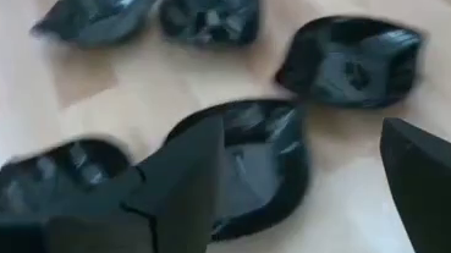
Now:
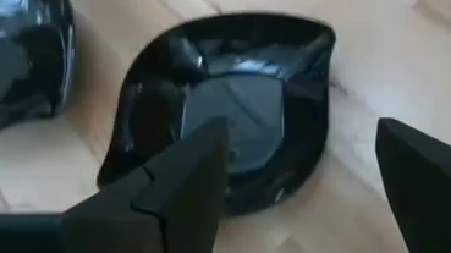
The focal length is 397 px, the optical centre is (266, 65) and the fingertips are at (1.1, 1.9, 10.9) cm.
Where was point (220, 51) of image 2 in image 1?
[353, 34]
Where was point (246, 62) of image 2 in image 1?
[368, 42]
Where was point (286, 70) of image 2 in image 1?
[391, 51]
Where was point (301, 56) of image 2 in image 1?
[402, 46]
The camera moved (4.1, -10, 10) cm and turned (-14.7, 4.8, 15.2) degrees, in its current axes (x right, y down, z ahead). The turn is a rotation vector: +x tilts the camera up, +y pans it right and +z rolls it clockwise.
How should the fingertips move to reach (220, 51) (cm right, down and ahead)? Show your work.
In image 1: (353, 34)
Lens distortion: small
Without the rotation = (353, 34) rotated by (14.7, -4.8, -15.2) degrees = (298, -90)
Disparity in y = -90 - 51 = -141 px
Pixels from centre = -90 - 65 = -155 px
Depth = (focal length * move down - pixels from centre * move ahead) / disparity = (397 * (-10) - (-155) * 10) / (-141) = (-3970 - (-1550)) / (-141) = -2420 / (-141) = 17.2 cm
Right of the camera = (x - centre x) * depth / focal length = (220 - 266) * 17.2 / 397 = -2.0 cm
Down from the camera = (y - centre y) * depth / focal length = (51 - 65) * 17.2 / 397 = -0.6 cm
Offset = (right, down, depth) - fingertips = (-2.0, -0.6, 17.2) - (1.1, 1.9, 10.9) = (-3.1, -2.5, 6.3) cm
Between the fingers? no
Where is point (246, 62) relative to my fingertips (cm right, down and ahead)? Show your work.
In image 1: (368, 42)
Lens distortion: small
Without the rotation = (368, 42) rotated by (14.7, -4.8, -15.2) degrees = (314, -85)
Disparity in y = -85 - 62 = -147 px
Pixels from centre = -85 - 65 = -150 px
Depth = (focal length * move down - pixels from centre * move ahead) / disparity = (397 * (-10) - (-150) * 10) / (-147) = (-3970 - (-1500)) / (-147) = -2470 / (-147) = 16.8 cm
Right of the camera = (x - centre x) * depth / focal length = (246 - 266) * 16.8 / 397 = -0.8 cm
Down from the camera = (y - centre y) * depth / focal length = (62 - 65) * 16.8 / 397 = -0.1 cm
Offset = (right, down, depth) - fingertips = (-0.8, -0.1, 16.8) - (1.1, 1.9, 10.9) = (-1.9, -2.0, 5.9) cm
Between the fingers? no
